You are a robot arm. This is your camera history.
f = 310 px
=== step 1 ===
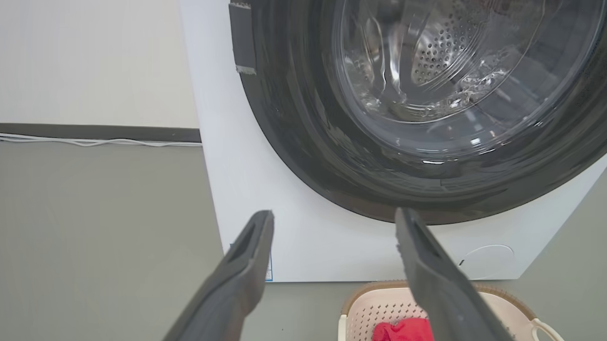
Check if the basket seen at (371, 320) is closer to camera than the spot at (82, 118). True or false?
True
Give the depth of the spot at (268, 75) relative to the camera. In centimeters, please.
The depth is 32 centimetres.
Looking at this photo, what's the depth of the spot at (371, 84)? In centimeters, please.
About 37 centimetres.
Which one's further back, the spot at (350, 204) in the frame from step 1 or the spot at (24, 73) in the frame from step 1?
the spot at (24, 73) in the frame from step 1
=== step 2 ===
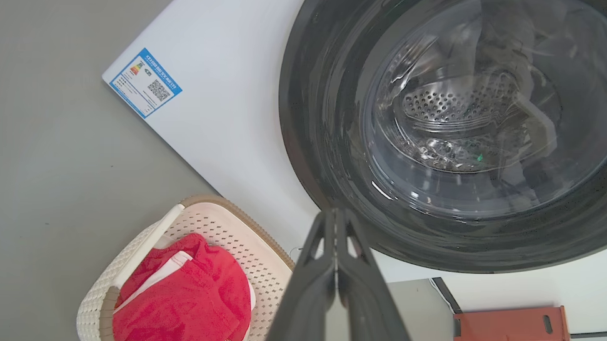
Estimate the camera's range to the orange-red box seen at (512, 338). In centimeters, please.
Around 144 centimetres.
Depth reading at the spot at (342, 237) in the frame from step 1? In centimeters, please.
51 centimetres from the camera.
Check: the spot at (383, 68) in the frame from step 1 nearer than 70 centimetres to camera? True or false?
True
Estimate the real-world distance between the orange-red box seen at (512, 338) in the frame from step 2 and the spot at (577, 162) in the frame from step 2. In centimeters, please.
Roughly 161 centimetres in a straight line.
